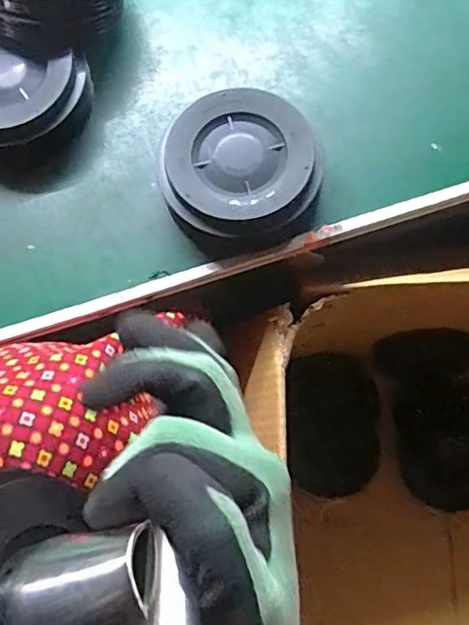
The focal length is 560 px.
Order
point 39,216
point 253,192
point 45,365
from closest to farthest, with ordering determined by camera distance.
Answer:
1. point 45,365
2. point 253,192
3. point 39,216

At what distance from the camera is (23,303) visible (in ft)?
1.428

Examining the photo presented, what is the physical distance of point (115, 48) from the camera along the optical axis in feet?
1.578

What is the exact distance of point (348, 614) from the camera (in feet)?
2.436

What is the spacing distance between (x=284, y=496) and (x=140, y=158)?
0.320 metres

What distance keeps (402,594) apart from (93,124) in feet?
2.187

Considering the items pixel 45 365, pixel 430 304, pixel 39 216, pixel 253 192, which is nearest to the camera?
pixel 45 365

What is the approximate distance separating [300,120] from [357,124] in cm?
7.3

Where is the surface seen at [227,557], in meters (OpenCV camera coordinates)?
(-0.003, 0.080, 0.192)

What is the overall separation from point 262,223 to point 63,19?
0.223m

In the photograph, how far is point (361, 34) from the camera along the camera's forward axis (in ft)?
1.557

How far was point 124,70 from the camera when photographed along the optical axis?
1.559ft

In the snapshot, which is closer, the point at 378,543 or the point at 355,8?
the point at 355,8

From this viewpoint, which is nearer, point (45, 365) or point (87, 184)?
point (45, 365)

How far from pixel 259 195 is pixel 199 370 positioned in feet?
0.626

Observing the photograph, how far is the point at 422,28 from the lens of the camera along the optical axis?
0.479m

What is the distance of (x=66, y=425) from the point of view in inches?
12.26

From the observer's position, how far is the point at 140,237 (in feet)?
1.445

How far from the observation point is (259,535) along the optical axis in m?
0.218

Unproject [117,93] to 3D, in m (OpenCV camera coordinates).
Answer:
(-0.101, -0.189, 0.470)

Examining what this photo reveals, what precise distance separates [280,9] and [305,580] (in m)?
0.676

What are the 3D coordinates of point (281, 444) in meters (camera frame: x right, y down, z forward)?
(0.035, 0.097, 0.431)
